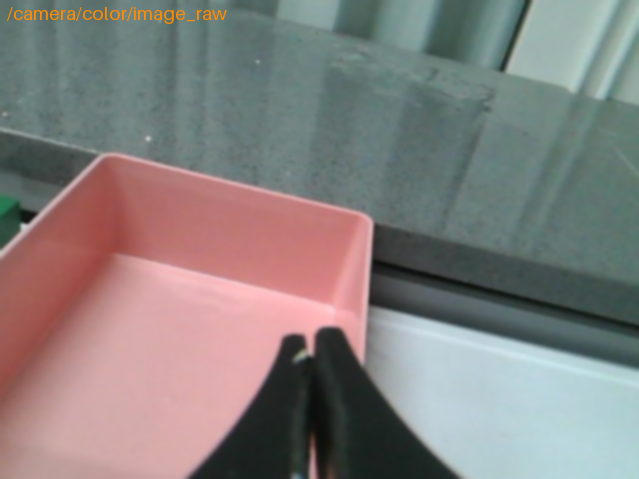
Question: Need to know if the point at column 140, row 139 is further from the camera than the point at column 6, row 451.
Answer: Yep

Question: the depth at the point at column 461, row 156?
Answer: 71.0 centimetres

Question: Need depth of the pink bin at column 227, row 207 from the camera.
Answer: 52.3 centimetres

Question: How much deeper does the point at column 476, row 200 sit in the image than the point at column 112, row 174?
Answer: 9.7 centimetres

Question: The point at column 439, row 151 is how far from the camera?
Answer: 70.7 centimetres

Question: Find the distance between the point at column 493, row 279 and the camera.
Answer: 55.0 centimetres

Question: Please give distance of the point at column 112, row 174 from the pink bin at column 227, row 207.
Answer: 10.3 centimetres

